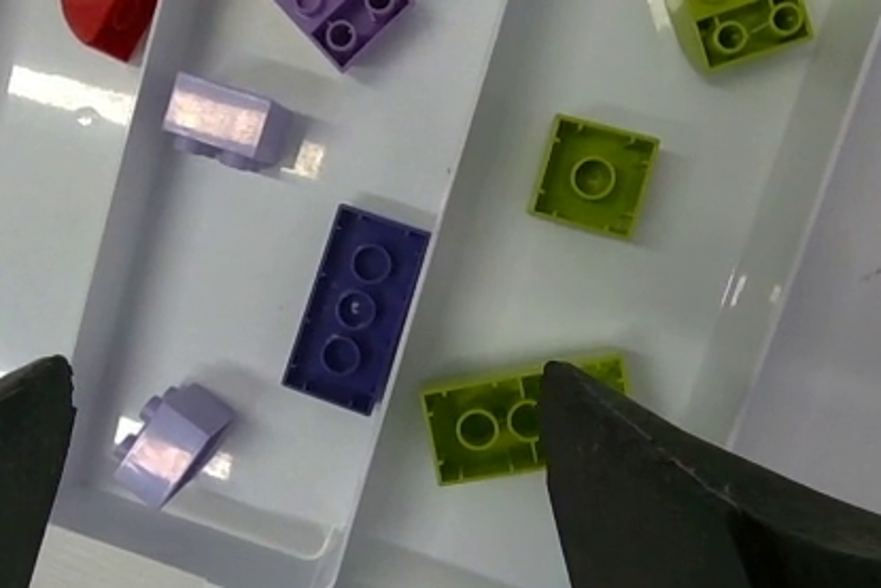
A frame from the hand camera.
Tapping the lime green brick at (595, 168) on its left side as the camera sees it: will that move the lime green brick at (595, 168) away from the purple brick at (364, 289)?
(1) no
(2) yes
2
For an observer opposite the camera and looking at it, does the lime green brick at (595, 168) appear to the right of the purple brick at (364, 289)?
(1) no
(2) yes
1
